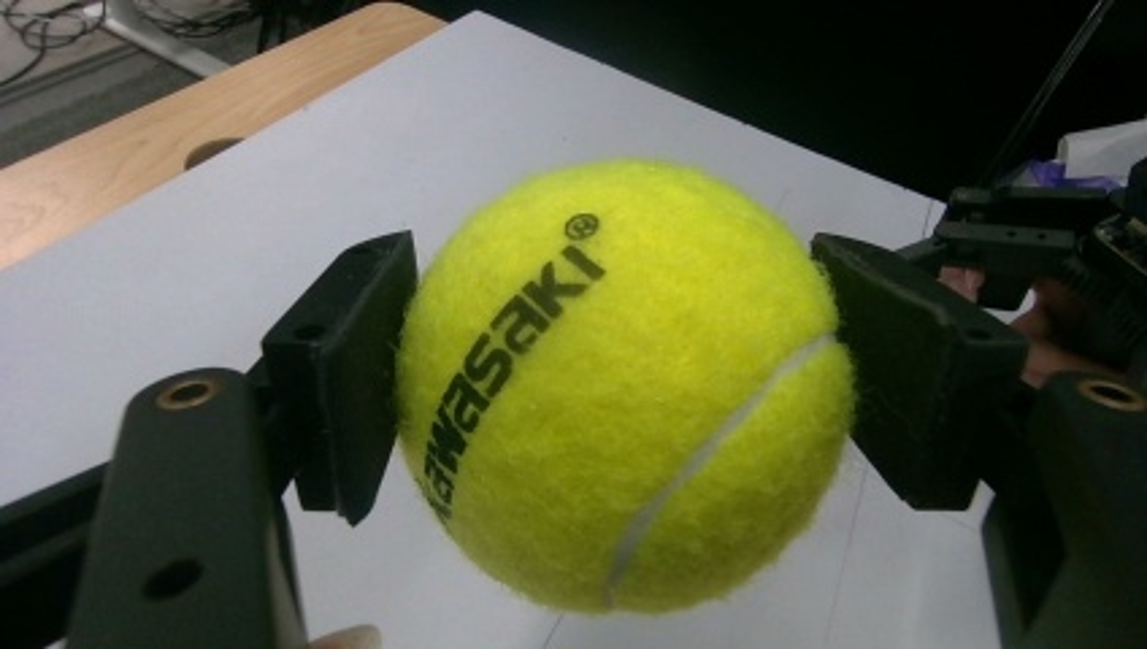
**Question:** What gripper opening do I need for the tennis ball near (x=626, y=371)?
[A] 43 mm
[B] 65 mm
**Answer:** [B] 65 mm

